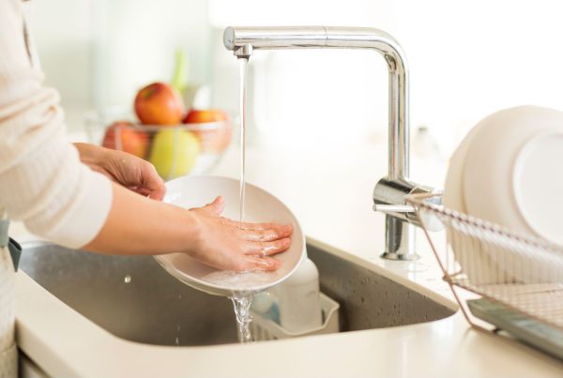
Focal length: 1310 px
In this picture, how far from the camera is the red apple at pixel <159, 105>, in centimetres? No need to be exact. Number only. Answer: 230
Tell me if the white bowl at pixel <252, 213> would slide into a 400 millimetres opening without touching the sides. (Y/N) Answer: Y
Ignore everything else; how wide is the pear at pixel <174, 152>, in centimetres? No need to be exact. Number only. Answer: 8
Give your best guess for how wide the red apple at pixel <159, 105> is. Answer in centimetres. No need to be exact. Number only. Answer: 9
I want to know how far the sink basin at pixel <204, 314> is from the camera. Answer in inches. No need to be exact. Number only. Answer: 73
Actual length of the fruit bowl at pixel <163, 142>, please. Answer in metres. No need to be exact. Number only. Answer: 0.24
